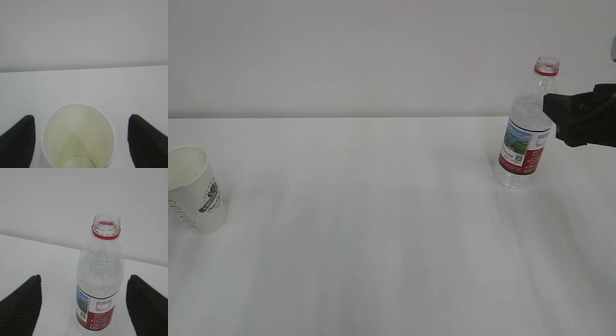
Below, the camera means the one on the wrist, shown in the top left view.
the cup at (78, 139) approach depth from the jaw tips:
0.117 metres
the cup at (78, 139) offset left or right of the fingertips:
Left: 0.003 metres
